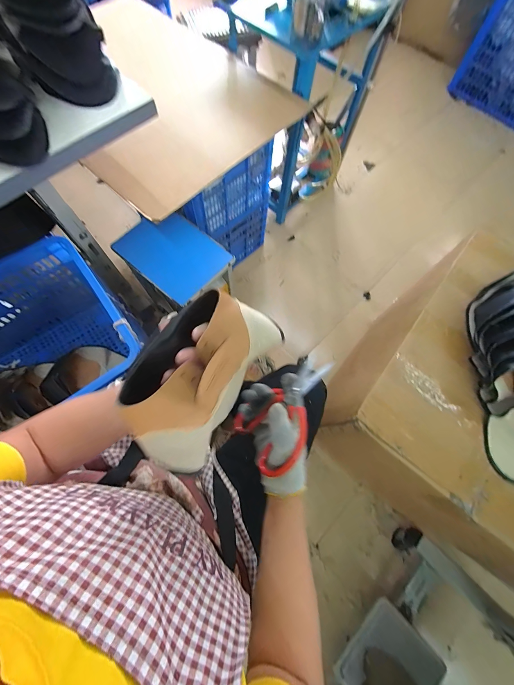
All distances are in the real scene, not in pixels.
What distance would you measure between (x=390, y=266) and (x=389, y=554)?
1245 millimetres

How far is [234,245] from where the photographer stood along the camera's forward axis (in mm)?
1192

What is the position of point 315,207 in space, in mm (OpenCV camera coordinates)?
(321, -745, 1462)

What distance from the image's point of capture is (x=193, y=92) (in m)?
0.833

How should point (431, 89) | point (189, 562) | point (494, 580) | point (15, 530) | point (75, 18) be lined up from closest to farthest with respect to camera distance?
point (15, 530)
point (189, 562)
point (75, 18)
point (494, 580)
point (431, 89)

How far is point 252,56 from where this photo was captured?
1204 mm

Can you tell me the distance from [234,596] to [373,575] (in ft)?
3.298

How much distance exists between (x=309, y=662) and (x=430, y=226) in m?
1.756

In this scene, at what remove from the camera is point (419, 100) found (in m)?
1.745

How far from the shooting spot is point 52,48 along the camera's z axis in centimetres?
51.4

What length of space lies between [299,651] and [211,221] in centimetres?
105.6

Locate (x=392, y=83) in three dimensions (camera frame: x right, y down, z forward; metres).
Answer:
(0.864, -1.661, 1.704)

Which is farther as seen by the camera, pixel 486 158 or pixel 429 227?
pixel 486 158

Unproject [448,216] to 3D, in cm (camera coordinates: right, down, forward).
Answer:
(107.0, -70.6, 148.7)

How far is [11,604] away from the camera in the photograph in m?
0.157

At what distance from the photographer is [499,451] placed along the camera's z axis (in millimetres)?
488

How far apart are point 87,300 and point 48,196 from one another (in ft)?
1.022

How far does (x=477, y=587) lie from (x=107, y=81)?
1706 millimetres

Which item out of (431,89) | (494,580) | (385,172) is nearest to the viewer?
(494,580)

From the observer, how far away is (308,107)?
866 mm

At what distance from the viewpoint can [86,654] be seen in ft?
0.505

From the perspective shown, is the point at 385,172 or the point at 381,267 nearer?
the point at 381,267
